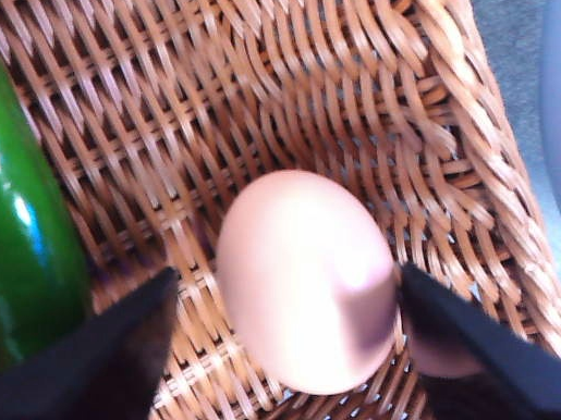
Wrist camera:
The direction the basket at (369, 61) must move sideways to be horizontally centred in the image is left.
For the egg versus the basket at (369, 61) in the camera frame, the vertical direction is down.
